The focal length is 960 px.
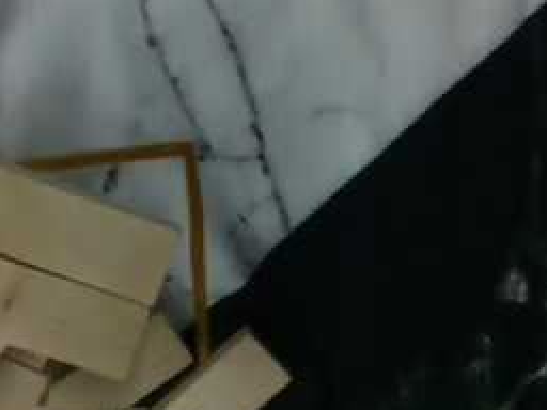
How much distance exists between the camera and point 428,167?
38.6 cm

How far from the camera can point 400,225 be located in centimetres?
38.9

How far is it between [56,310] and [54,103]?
0.103 metres

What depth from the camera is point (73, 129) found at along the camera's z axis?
36.3 centimetres

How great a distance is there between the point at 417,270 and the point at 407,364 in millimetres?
38

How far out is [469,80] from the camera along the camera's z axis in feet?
1.255

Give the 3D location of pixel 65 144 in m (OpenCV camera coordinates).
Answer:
(-0.080, -0.023, 0.363)

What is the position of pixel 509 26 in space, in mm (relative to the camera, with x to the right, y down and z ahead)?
(89, -68, 381)

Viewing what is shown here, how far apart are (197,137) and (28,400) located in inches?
4.60

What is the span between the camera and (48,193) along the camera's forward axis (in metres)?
0.282

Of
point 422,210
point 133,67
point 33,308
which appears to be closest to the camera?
point 33,308

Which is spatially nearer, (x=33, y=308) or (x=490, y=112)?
(x=33, y=308)

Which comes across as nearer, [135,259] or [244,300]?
[135,259]

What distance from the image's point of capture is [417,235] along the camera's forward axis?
0.390 m

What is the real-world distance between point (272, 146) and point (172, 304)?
7.3cm

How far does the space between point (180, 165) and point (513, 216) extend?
13.2 centimetres

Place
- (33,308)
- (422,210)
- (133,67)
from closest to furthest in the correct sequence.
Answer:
(33,308) → (133,67) → (422,210)

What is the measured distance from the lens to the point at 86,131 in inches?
14.32

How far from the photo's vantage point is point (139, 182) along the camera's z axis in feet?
1.214

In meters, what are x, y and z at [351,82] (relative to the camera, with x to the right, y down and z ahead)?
(0.030, -0.047, 0.376)

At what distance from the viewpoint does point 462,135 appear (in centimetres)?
38.6

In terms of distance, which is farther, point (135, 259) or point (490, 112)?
point (490, 112)

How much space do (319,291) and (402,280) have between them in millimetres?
33
